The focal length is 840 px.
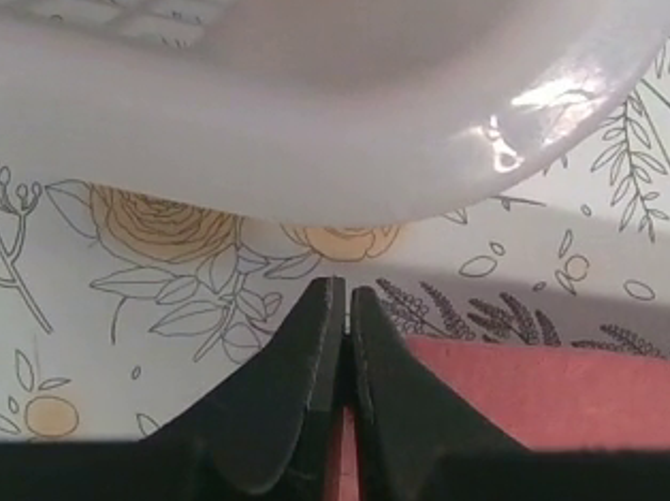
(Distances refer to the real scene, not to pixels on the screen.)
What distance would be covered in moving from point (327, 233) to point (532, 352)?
0.186ft

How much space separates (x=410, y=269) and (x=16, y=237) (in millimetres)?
92

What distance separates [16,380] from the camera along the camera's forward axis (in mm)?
203

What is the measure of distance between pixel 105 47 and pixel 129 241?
113mm

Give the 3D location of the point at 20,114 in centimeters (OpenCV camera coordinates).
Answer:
(-3.2, -1.4, 8.4)

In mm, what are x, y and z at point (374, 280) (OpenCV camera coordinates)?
(9, 7, 198)

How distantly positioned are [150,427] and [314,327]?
4.02 inches

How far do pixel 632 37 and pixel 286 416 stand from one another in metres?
0.052

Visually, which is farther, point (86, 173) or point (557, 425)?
point (557, 425)

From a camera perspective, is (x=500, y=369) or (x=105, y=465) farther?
(x=500, y=369)

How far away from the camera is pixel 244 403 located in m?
0.091

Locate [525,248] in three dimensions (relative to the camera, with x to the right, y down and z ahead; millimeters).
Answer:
(45, -1, 196)

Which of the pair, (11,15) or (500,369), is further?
(500,369)

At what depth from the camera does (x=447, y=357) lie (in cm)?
20.0

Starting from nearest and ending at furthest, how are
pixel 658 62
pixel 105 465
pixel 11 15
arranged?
pixel 105 465
pixel 11 15
pixel 658 62

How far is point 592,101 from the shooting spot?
0.084 m

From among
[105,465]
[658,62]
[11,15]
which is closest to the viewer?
[105,465]

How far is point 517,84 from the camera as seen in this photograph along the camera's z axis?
8.4 centimetres

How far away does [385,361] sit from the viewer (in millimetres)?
104

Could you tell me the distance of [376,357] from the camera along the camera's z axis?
10.6cm

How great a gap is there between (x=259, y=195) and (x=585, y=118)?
1.35 inches

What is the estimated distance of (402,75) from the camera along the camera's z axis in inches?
3.42

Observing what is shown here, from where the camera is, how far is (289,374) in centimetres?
10.0
